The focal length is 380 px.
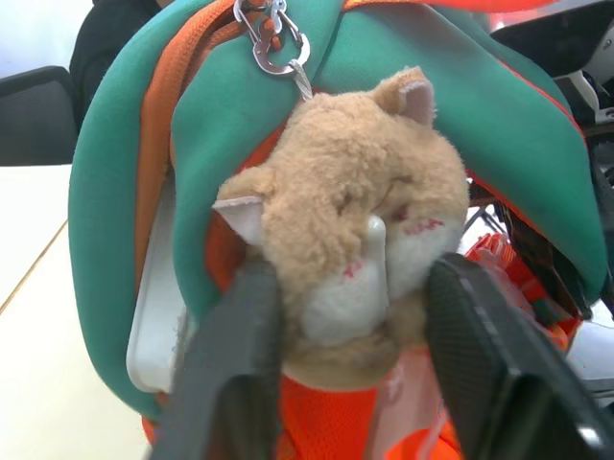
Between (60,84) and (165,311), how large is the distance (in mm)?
937

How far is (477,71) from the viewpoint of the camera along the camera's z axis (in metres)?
0.114

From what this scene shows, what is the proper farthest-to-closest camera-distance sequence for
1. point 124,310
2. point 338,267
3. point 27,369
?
point 27,369
point 124,310
point 338,267

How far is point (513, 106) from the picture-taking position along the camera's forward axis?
0.114 metres

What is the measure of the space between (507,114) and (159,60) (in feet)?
0.331

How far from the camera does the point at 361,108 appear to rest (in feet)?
0.287

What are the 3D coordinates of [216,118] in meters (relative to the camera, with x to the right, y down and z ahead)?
(-0.023, -0.028, 0.095)

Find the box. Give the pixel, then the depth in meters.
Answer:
[152,331], 0.109 meters

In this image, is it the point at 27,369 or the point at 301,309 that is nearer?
the point at 301,309

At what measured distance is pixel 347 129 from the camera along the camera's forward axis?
0.084 m

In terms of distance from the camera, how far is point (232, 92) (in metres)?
0.095

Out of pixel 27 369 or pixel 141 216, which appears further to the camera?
pixel 27 369

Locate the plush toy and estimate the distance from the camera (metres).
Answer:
[345, 211], 0.083 metres

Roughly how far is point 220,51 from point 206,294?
2.54 inches

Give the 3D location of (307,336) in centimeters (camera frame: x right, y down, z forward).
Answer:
(0.0, 2.4, 8.5)

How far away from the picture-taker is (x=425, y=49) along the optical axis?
4.36 inches

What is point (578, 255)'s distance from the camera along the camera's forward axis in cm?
12.2

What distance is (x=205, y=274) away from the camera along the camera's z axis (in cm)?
10.1
